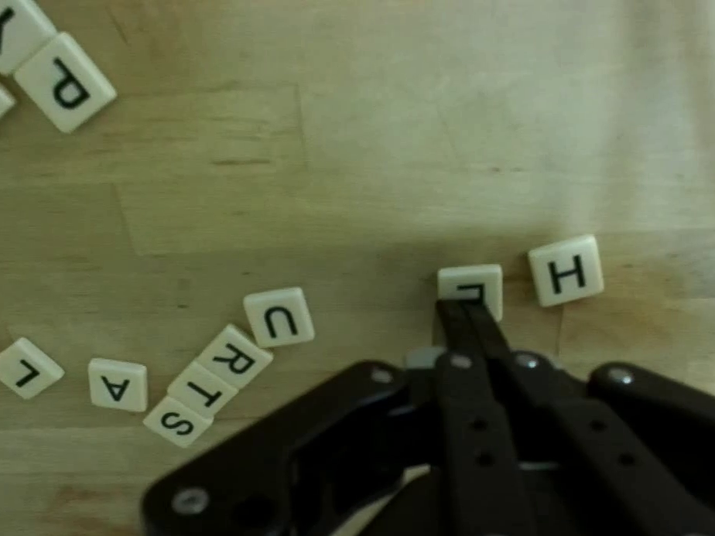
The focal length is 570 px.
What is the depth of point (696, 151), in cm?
14.9
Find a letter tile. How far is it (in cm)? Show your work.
Position in the image: (472, 280)
Opposite edges: (437, 292), (503, 292)
Apparent span = 503 − 437 = 66 px
Physical span ≈ 1.9 cm
Distance = focal length × physical span / apparent span = 570 × 1.9 / 66 = 16.4 cm
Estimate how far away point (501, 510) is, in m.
0.075
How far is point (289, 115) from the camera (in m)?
0.150
